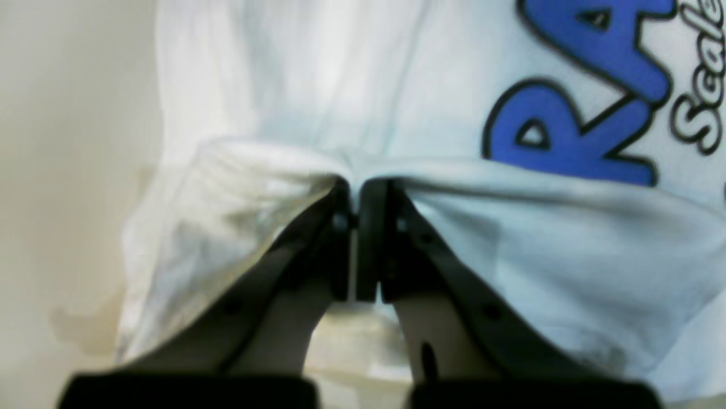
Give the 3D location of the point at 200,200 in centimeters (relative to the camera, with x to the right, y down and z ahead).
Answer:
(-6.7, -0.3, 12.3)

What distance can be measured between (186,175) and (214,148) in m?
0.016

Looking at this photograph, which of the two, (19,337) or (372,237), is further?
(19,337)

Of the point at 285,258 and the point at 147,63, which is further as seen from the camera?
the point at 147,63

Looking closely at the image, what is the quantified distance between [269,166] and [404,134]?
5.5 centimetres

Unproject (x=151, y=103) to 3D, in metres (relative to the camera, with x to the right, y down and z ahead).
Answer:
(-0.094, -0.045, 0.132)

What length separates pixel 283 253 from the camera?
79 mm

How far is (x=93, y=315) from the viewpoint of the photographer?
0.141m

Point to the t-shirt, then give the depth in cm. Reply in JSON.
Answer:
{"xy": [341, 74], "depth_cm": 12.4}

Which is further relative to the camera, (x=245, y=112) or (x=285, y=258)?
(x=245, y=112)

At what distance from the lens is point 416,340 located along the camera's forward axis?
87mm

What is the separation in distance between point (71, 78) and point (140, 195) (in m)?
0.057

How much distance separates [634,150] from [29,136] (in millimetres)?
264

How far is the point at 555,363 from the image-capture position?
0.167 ft

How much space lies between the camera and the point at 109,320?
0.141m

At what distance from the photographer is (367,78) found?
0.124 metres

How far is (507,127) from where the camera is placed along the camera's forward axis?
0.129 meters

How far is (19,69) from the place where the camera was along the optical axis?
0.424ft
